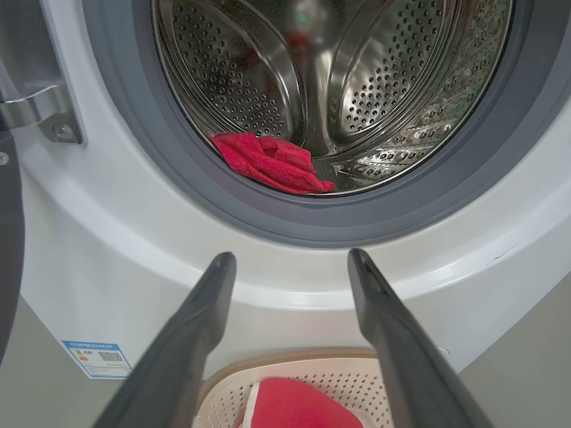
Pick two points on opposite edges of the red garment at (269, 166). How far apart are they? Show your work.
True size ~ 4.8 cm
Endpoints: (264, 183), (280, 139)
Apparent size = sqrt((280 - 264)**2 + (183 - 139)**2) = 47 px
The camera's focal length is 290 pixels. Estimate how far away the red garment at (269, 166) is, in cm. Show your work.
Depth = focal length * true size / apparent size = 290 * 4.8 / 47 = 29.6 cm
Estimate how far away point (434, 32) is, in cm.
46.4
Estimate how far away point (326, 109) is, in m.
0.53
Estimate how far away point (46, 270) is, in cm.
24.4
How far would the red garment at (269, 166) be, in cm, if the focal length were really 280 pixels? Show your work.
Depth = focal length * true size / apparent size = 280 * 4.8 / 47 = 28.6 cm
